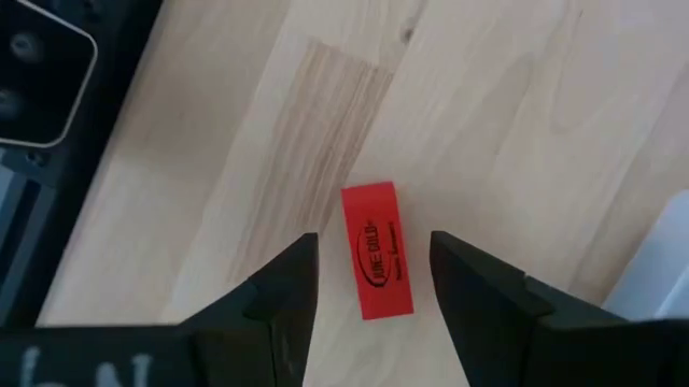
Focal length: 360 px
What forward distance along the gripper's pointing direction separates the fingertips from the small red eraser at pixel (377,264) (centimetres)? 1.8 centimetres
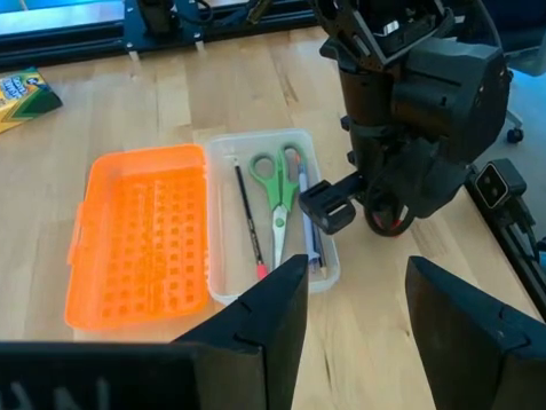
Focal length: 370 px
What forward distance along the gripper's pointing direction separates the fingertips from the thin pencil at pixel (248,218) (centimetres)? 30.9 centimetres
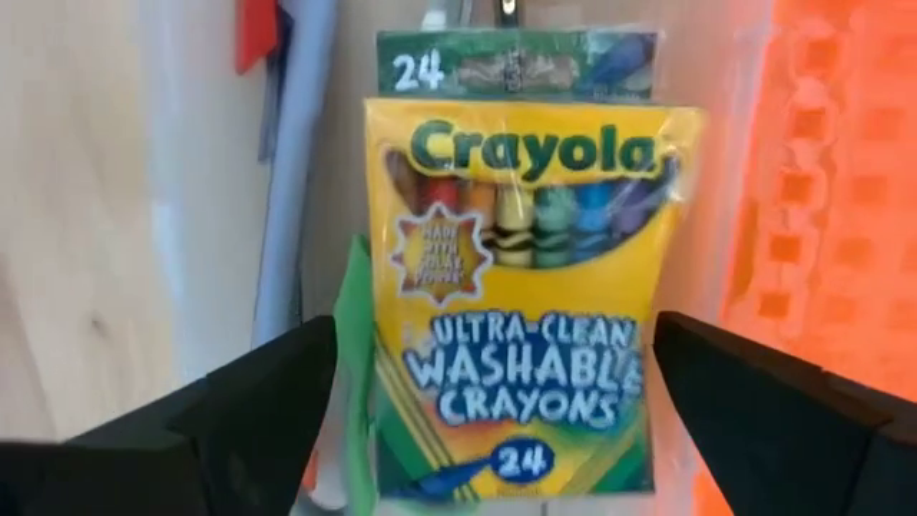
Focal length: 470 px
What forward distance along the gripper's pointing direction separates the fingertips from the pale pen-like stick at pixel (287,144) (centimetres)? 3.6 centimetres
